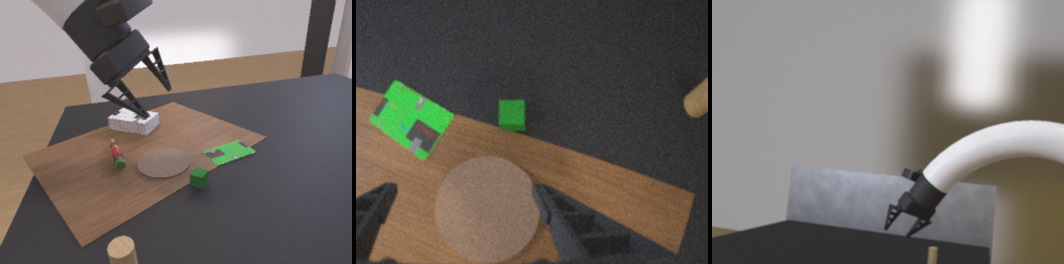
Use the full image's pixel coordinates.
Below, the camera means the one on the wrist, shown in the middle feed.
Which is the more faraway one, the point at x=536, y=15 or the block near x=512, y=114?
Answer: the point at x=536, y=15
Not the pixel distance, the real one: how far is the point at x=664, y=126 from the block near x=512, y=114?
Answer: 15.0cm
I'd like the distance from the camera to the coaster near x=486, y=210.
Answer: 23.5cm
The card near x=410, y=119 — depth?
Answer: 26.3cm
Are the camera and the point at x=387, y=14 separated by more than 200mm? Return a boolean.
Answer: true
